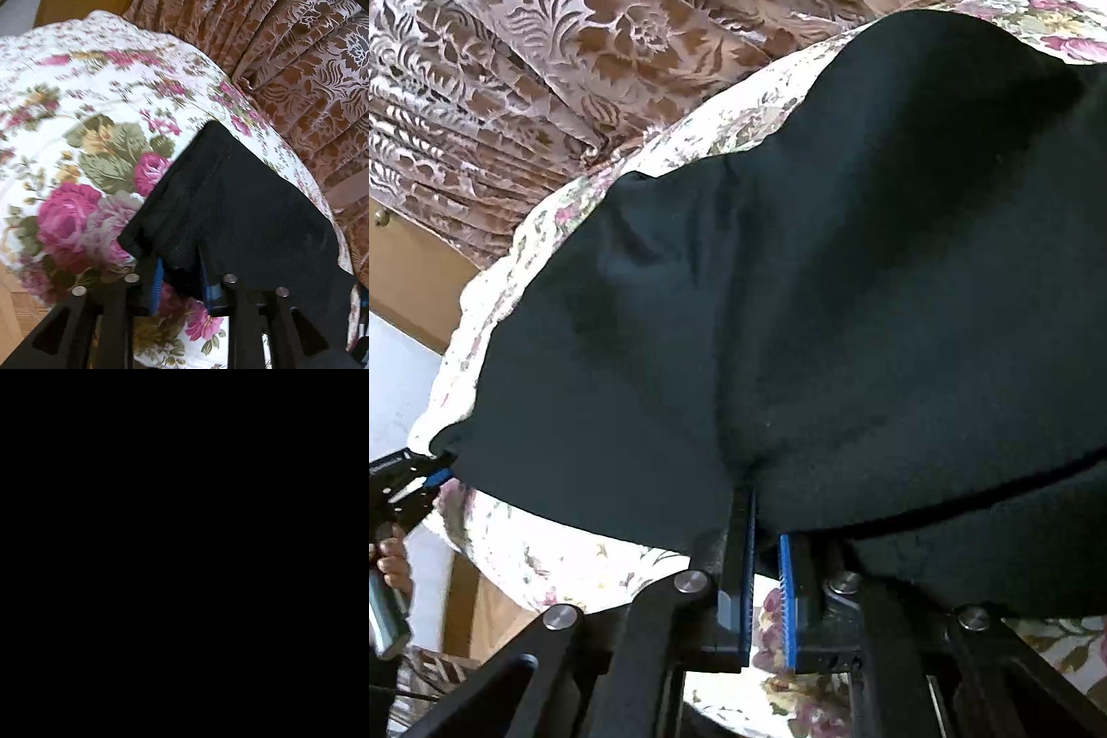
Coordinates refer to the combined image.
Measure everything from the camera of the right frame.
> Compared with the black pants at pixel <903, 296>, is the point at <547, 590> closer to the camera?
No.
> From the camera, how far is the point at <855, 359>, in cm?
12.6
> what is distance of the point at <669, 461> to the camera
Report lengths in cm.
16.6
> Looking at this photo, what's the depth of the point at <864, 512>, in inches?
4.0
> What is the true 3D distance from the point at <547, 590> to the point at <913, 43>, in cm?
31.5
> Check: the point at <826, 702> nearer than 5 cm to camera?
No.
